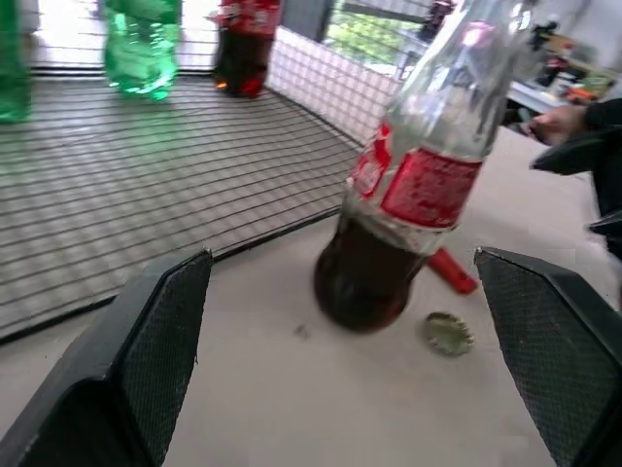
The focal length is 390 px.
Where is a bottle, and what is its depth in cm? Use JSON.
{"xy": [411, 182], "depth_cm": 16.4}
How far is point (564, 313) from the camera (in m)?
0.069
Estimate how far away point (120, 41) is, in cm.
30.2
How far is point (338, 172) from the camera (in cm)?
32.3
